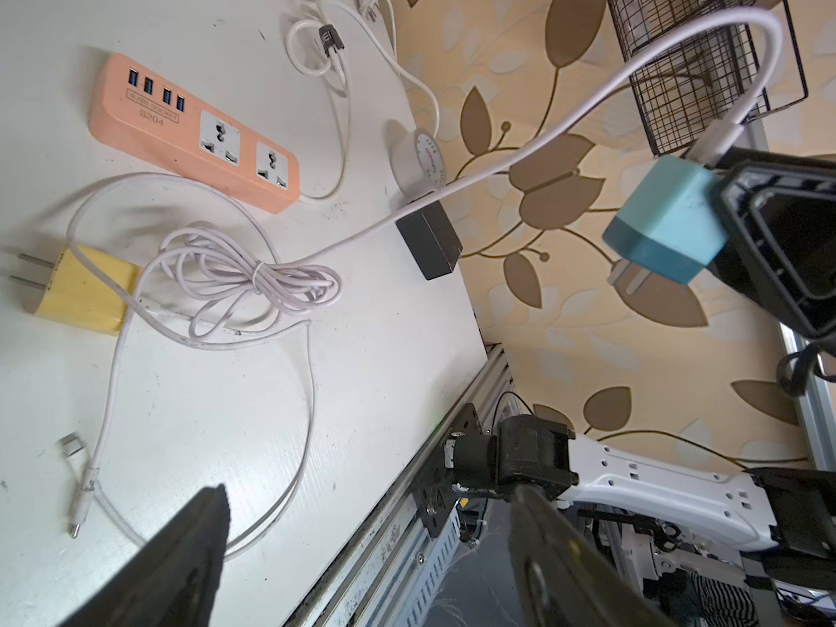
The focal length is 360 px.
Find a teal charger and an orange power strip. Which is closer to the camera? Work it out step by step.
Teal charger: at (665, 231), depth ≈ 17.5 cm
Orange power strip: at (148, 118), depth ≈ 25.0 cm
Depths: 17.5 < 25.0
Closer: teal charger
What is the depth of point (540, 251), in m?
0.667
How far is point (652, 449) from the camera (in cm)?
64.0
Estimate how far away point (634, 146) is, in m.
0.554
